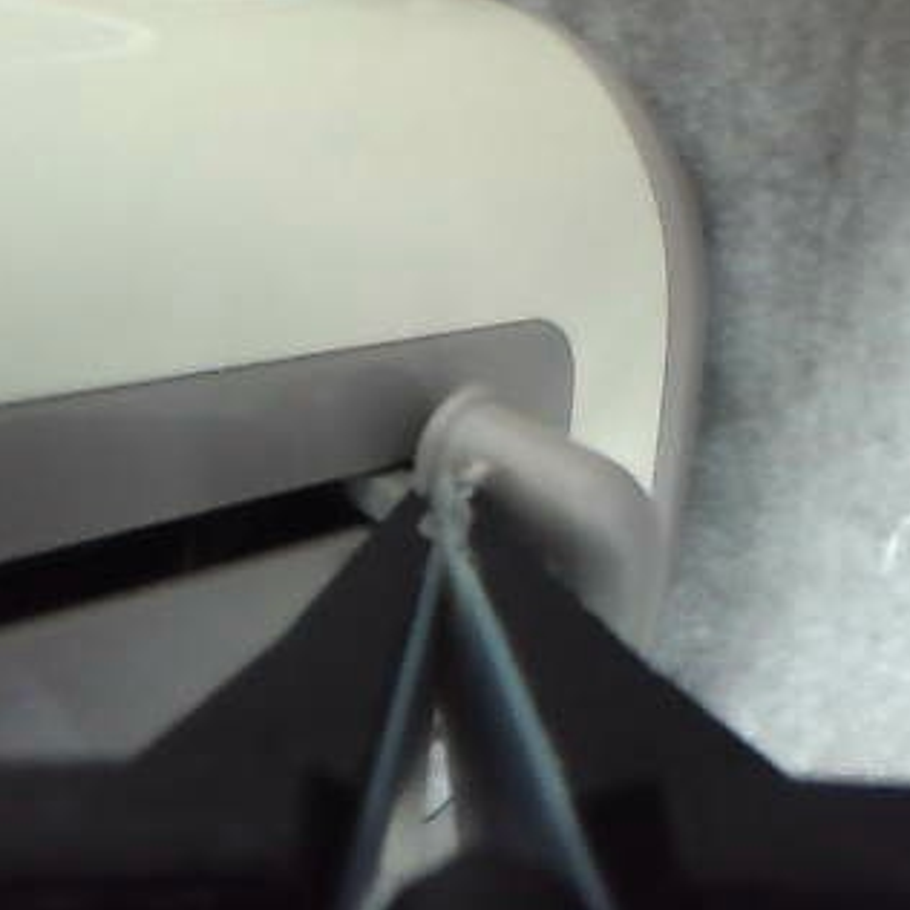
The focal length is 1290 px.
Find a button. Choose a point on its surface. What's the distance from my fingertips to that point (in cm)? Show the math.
Where the fingertips would meet: at (470, 516), depth ≈ 13.4 cm
Button: at (522, 456), depth ≈ 13.6 cm
Forward = object depth - fingertip depth = 13.6 - 13.4 = 0.2 cm
Right of the fingertips ≈ 0.5 cm
Down from the fingertips ≈ -0.6 cm
Distance = √(forward² + right² + down²) = √(0.2² + 0.5² + (-0.6)²) = 0.8 cm
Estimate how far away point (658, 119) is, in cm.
20.3
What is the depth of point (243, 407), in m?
0.125
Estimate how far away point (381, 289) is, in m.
0.137
